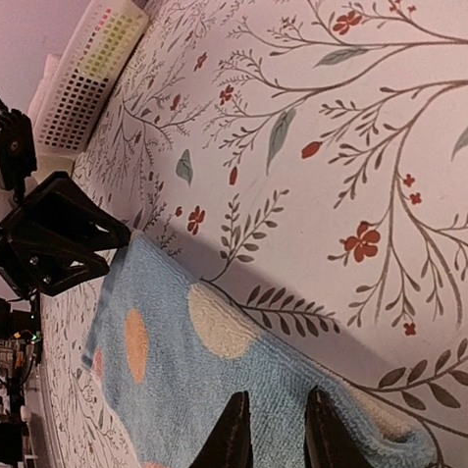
1. Could you estimate how far the blue towel @ x=175, y=350 is from the fingertips of the gripper in centimeters? Reply in plain English.
approx 8 cm
